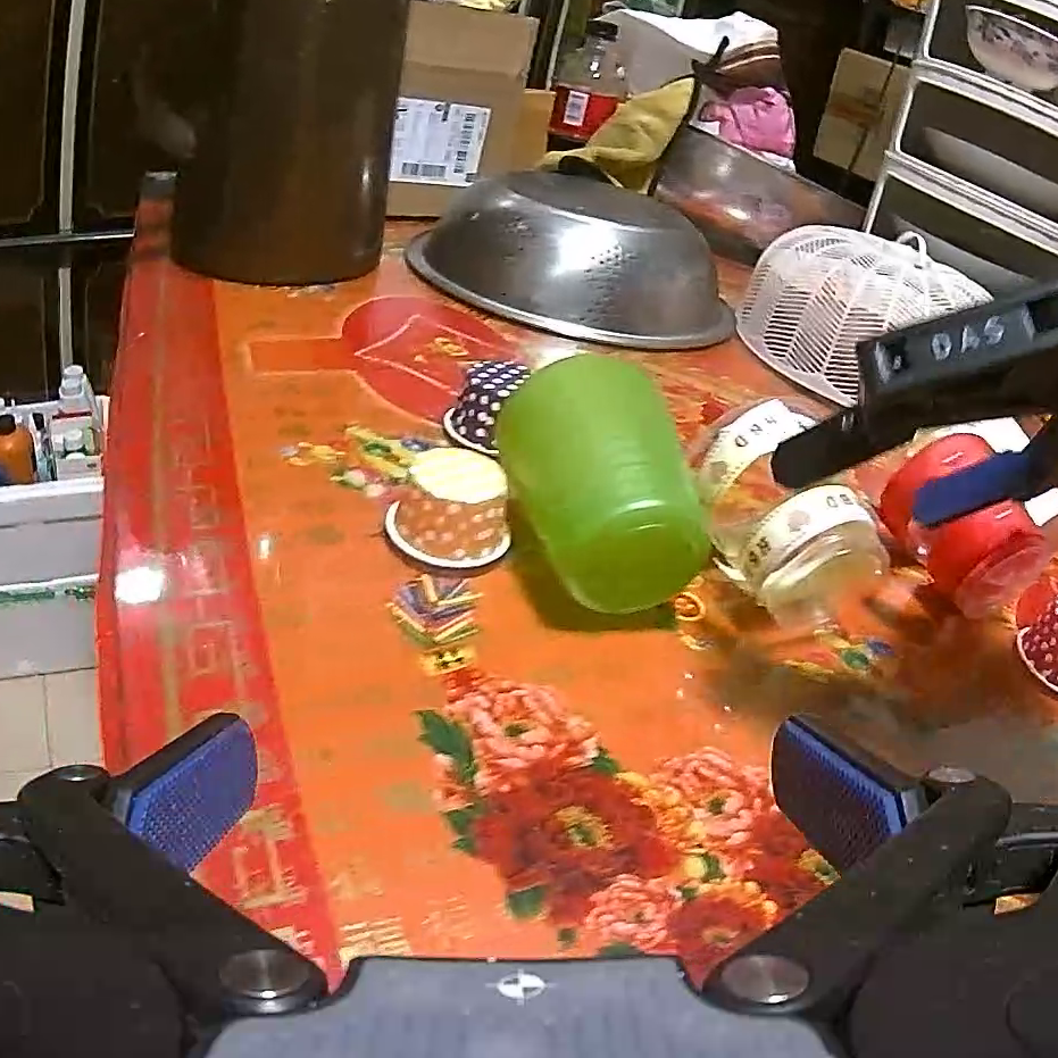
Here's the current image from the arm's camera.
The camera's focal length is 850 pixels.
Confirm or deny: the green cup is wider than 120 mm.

No.

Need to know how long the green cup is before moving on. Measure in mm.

97 mm.

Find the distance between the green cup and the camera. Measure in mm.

290 mm.

